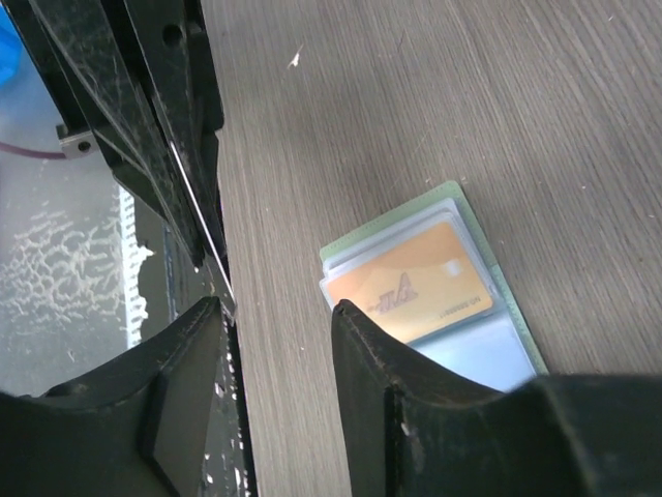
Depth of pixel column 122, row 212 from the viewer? ~452 mm.
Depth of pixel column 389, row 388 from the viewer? ~74 mm.
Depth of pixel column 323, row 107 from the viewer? ~353 mm.
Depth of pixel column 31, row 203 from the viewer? ~562 mm.
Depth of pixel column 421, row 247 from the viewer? ~268 mm.
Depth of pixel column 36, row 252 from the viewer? ~532 mm.
